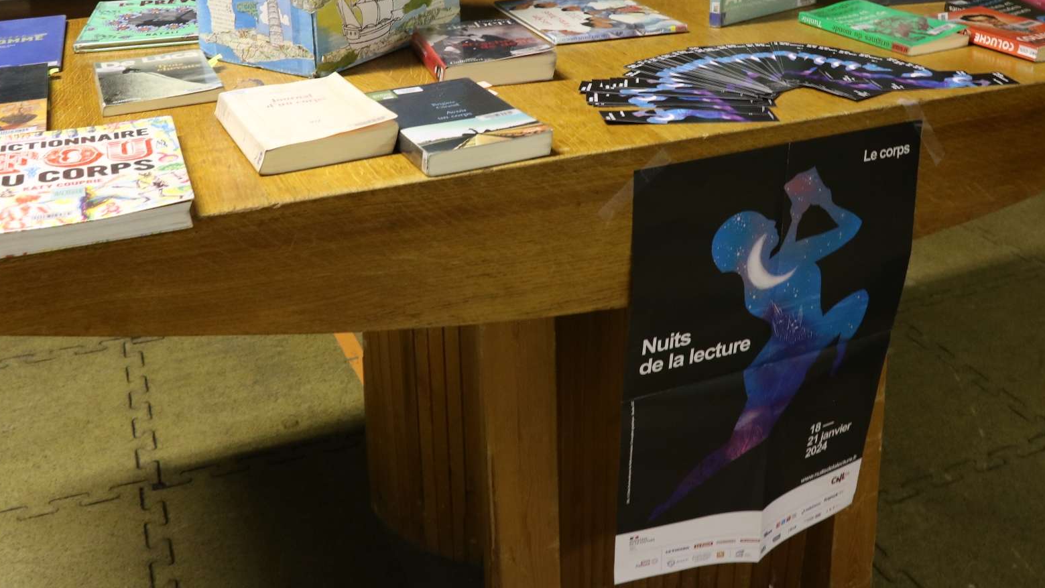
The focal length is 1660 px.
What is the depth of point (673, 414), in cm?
176.1
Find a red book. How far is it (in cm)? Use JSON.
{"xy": [1021, 35], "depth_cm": 189.5}
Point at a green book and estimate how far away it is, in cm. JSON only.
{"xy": [887, 27], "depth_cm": 193.2}
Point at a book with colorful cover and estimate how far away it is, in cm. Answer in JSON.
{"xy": [59, 190], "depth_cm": 146.5}
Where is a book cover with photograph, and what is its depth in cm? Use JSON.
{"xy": [587, 18], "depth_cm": 199.6}
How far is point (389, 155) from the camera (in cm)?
158.1
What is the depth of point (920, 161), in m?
1.783
